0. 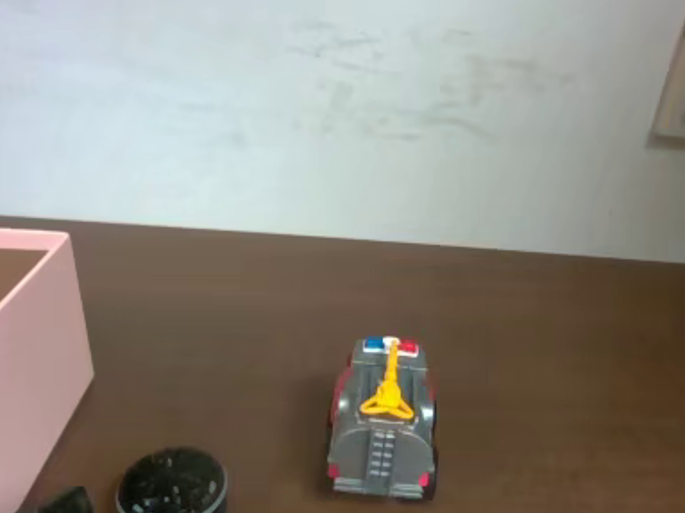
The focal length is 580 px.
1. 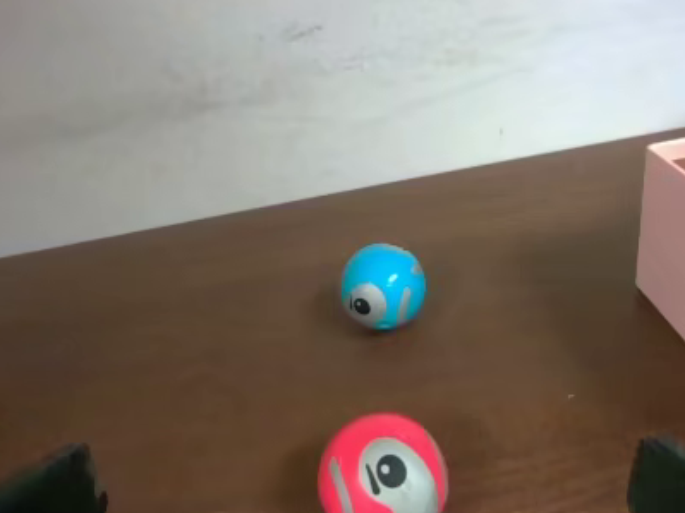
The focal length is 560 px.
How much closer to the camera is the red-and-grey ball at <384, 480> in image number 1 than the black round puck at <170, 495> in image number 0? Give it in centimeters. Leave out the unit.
4.9
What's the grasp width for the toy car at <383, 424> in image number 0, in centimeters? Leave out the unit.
4.8
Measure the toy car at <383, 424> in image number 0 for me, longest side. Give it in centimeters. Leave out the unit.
8.3
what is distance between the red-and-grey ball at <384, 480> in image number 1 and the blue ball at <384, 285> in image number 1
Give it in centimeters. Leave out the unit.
16.0
